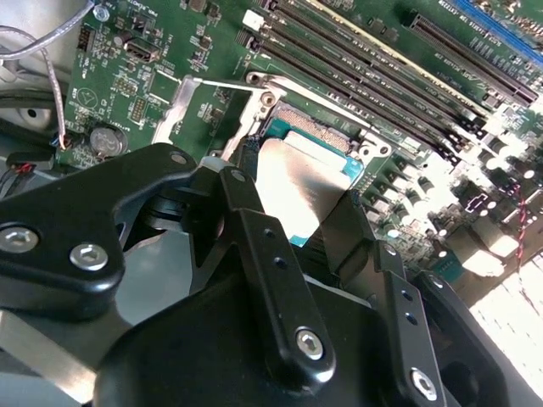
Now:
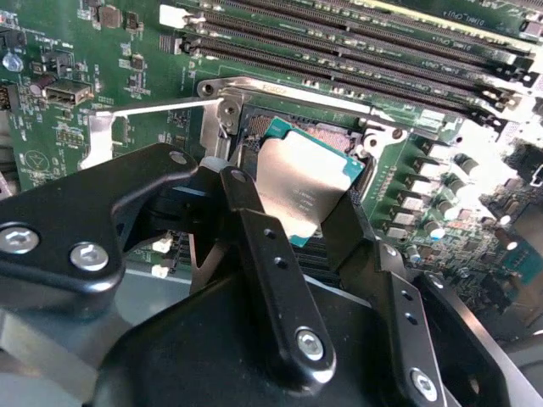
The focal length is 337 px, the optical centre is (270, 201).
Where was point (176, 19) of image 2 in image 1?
[254, 23]
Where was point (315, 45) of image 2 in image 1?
[344, 69]
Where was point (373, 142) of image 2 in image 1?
[366, 151]
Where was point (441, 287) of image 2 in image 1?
on the gripper
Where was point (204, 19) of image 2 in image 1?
[271, 26]
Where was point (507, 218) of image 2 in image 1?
[444, 232]
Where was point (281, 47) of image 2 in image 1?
[319, 64]
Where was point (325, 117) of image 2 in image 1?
[335, 124]
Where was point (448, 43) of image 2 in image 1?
[435, 94]
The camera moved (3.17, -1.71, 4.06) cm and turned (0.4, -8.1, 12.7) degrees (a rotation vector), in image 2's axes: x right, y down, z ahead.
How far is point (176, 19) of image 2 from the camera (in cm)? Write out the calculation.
Same point in image 1: (254, 23)
Lens distortion: small
With the camera's turn undone = (254, 23) rotated by (-0.4, 8.1, -12.7) degrees = (263, 29)
Shift in x = 263 - 176 = 87 px
Pixels from centre = 263 - 270 = -7 px
Depth = (focal length × move right - pixels from centre × move ahead) / shift = (337 × 3.17 - (-7) × 4.06) / 87 = (1068.29 - (-28.42)) / 87 = 1096.71 / 87 = 12.6 cm
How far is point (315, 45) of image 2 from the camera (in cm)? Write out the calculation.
Same point in image 1: (344, 69)
Lens distortion: small
With the camera's turn undone = (344, 69) rotated by (-0.4, 8.1, -12.7) degrees = (363, 48)
Shift in x = 363 - 315 = 48 px
Pixels from centre = 363 - 270 = 93 px
Depth = (focal length × move right - pixels from centre × move ahead) / shift = (337 × 3.17 - 93 × 4.06) / 48 = (1068.29 - 377.58) / 48 = 690.71 / 48 = 14.4 cm
